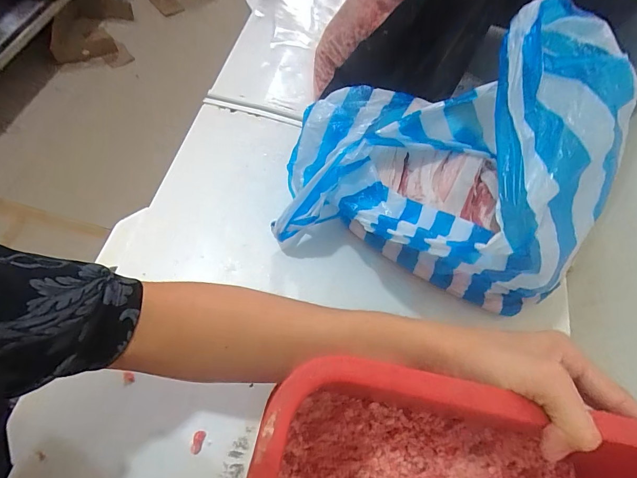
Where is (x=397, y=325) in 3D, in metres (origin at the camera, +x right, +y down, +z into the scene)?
(0.062, 0.067, 0.275)

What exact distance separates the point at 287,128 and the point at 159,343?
409mm

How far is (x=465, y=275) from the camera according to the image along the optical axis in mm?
437

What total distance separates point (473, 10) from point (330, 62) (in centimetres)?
22.4

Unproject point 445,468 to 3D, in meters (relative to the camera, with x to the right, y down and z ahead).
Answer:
(0.123, 0.221, 0.344)

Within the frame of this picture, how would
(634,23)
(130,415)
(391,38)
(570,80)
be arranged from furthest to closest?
(634,23)
(391,38)
(130,415)
(570,80)

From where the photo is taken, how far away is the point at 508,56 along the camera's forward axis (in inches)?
11.43

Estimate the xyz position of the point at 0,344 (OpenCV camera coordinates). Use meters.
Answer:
(-0.208, 0.068, 0.244)

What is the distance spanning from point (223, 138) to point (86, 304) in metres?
0.397

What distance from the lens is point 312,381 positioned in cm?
21.1

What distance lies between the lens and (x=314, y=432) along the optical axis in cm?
39.2

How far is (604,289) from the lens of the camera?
579 millimetres

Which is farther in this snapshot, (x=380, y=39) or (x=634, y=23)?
(x=634, y=23)

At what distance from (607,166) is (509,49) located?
127mm

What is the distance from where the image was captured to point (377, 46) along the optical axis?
0.499 m

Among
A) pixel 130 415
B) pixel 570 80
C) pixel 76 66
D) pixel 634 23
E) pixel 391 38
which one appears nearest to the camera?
pixel 570 80

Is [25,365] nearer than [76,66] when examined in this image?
Yes

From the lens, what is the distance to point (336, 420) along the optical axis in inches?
15.23

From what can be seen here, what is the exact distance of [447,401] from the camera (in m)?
0.216

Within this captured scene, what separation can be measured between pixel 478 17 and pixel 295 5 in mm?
409

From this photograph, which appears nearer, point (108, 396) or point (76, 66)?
point (108, 396)

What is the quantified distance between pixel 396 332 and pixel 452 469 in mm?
176

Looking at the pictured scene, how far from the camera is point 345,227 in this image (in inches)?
20.19
